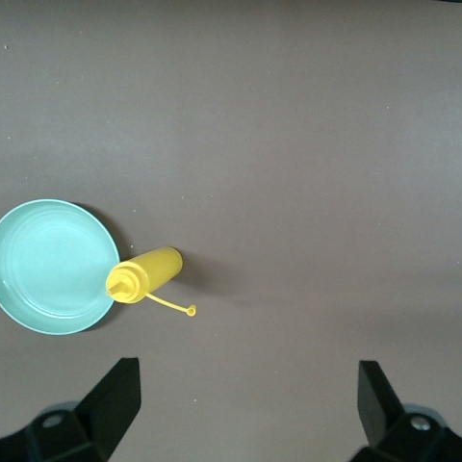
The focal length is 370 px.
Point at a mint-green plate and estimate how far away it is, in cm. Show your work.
Position in the image: (50, 252)
Edge pixels: (41, 332), (60, 200)
Size in pixels = √((60 - 41)² + (332 - 200)²) = 133 px
Physical size ≈ 19.7 cm
Distance = focal length · physical size / size in pixels = 370 · 19.7 / 133 = 54.8 cm
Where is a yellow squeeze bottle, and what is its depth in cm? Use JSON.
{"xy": [138, 276], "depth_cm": 39.8}
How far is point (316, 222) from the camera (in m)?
0.533
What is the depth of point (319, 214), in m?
0.532
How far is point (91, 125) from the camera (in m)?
0.529
